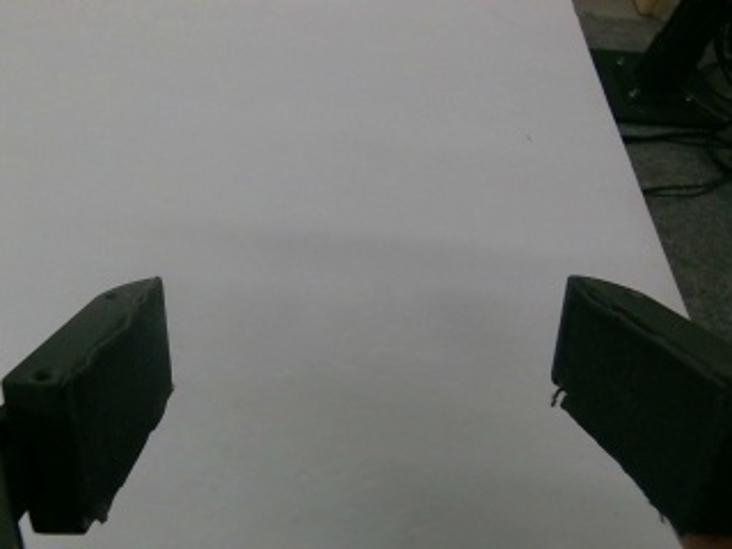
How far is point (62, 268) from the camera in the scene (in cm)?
16.6

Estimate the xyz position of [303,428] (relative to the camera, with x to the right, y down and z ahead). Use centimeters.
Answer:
(-1.9, 4.5, 14.4)

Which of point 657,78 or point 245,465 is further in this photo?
point 657,78

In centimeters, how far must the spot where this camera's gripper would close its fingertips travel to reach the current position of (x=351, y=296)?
5.8

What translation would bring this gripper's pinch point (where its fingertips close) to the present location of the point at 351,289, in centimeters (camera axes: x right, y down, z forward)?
(-0.4, -0.1, 5.9)

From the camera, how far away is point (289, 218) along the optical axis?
7.36 inches

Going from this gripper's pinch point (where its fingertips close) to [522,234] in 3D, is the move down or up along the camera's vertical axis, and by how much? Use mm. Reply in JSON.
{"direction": "up", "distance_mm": 21}

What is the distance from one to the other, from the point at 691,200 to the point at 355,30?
129.4 cm

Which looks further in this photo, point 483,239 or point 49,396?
point 483,239

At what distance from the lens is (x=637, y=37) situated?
5.350 ft

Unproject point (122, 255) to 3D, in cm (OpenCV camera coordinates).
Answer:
(-8.8, -0.7, 17.2)

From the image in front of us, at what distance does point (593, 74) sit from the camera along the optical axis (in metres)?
0.252

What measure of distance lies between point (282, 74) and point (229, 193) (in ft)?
0.256

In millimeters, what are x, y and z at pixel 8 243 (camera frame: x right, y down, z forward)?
(-131, -11, 170)

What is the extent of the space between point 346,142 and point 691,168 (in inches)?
56.13

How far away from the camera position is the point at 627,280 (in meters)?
0.184

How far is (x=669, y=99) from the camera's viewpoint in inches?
57.49

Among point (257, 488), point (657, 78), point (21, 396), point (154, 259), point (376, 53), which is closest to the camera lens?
point (21, 396)

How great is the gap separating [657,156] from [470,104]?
4.431 feet

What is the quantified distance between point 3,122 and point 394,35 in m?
0.191

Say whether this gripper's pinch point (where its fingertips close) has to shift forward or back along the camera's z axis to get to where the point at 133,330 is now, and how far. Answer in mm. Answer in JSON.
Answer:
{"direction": "back", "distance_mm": 36}

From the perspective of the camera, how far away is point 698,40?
54.22 inches

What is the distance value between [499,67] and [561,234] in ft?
0.338

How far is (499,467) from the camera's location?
14.4cm

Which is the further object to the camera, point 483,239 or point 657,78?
point 657,78

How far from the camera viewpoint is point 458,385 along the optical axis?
156 mm

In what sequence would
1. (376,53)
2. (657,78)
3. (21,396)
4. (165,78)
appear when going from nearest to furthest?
(21,396) < (165,78) < (376,53) < (657,78)
